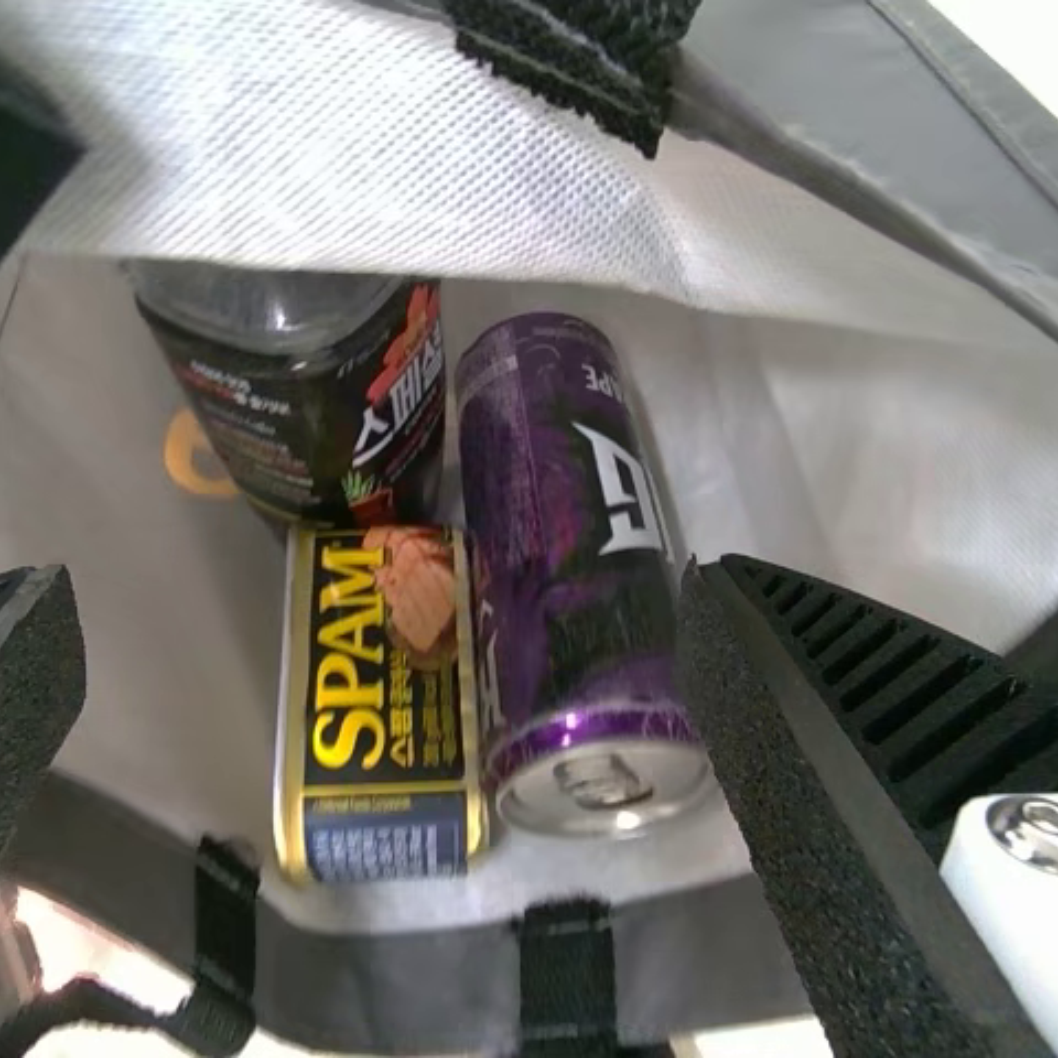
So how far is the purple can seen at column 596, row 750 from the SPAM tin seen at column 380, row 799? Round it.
Roughly 0.05 m
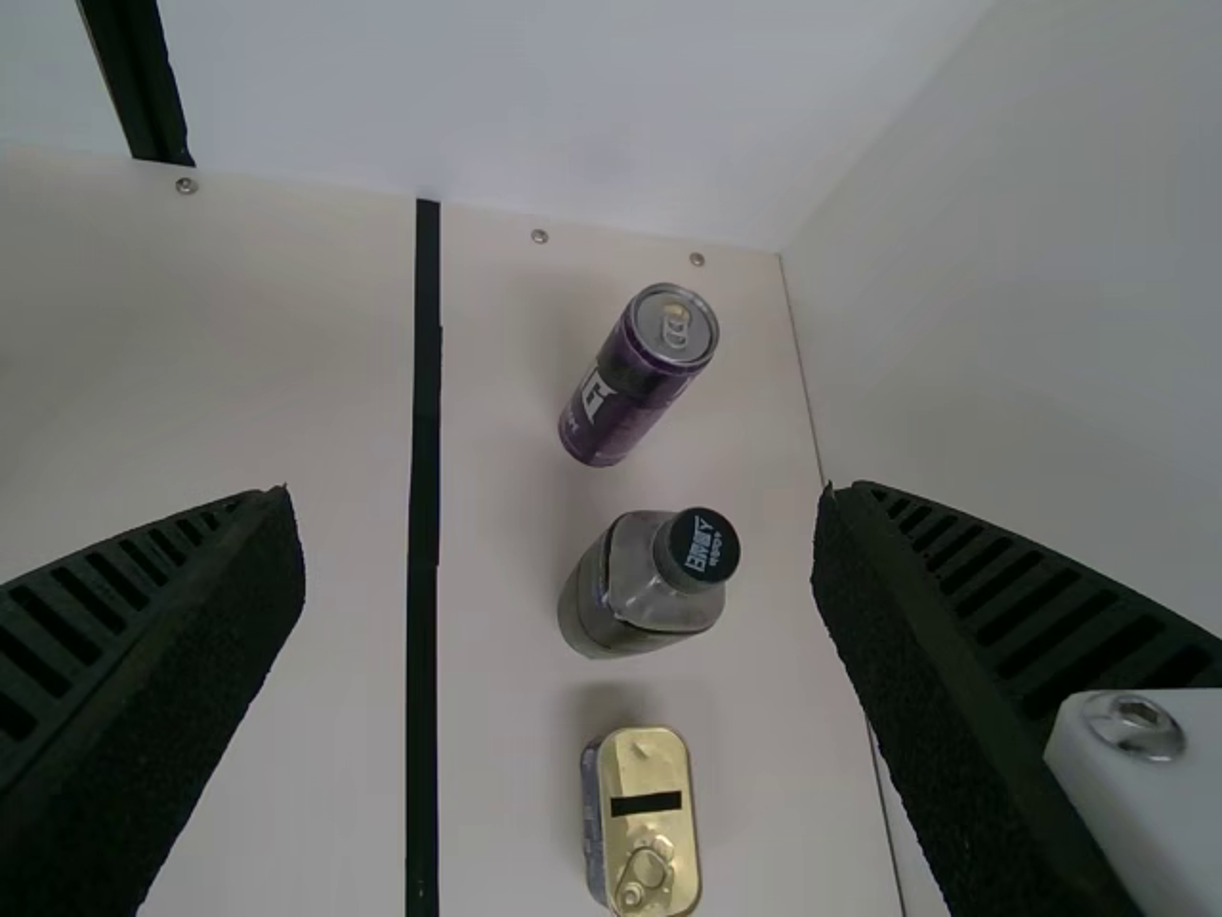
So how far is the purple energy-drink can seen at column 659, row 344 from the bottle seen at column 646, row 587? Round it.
Roughly 0.13 m
